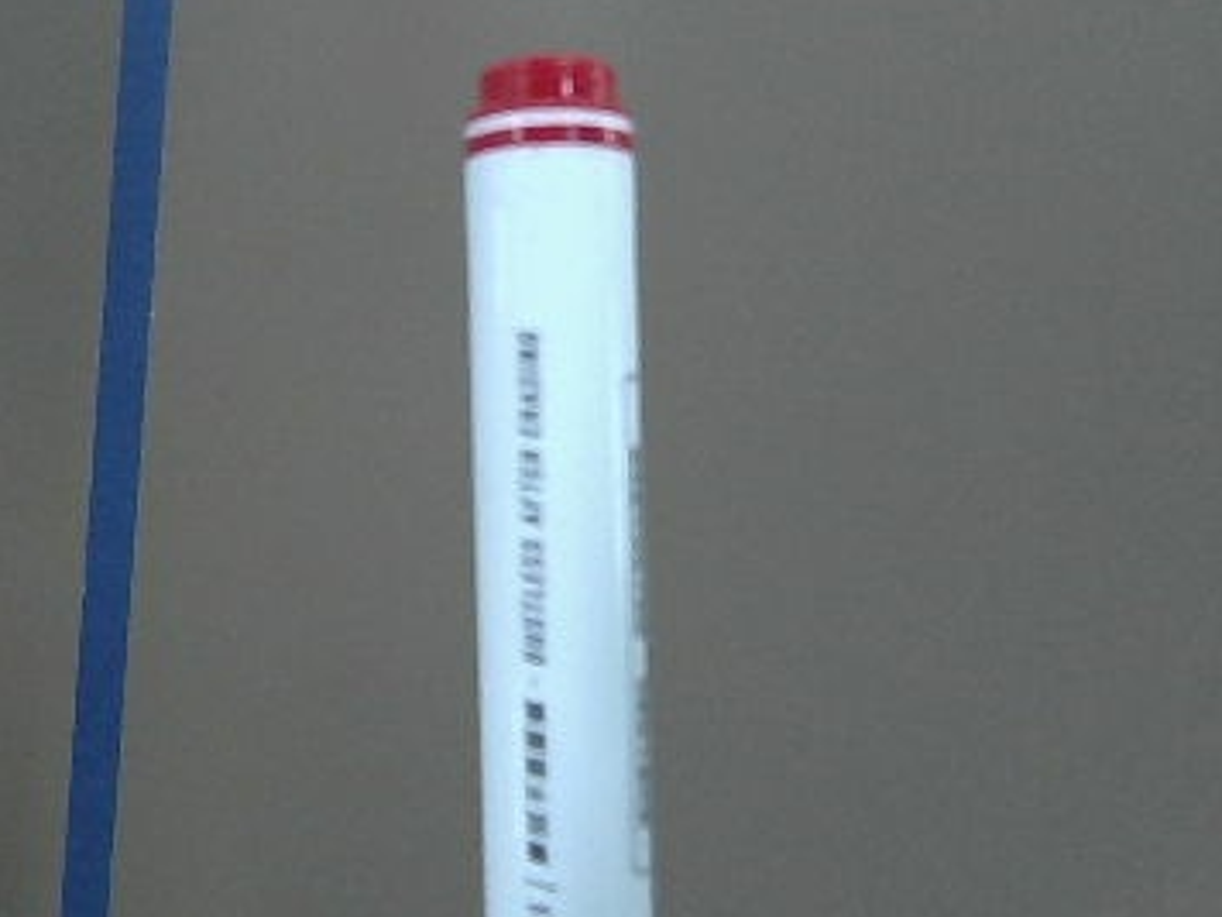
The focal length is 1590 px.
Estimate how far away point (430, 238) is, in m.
0.333
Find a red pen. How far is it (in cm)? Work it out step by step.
Pixel: (550, 599)
Edge pixels: (478, 639), (643, 635)
Size in the image = sqrt((643 - 478)**2 + (639 - 635)**2) = 165 px
Real size ~ 1.3 cm
Distance = focal length * real size / size in the image = 1590 * 1.3 / 165 = 12.5 cm
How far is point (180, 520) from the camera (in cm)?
33.3
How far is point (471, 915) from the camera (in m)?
0.328
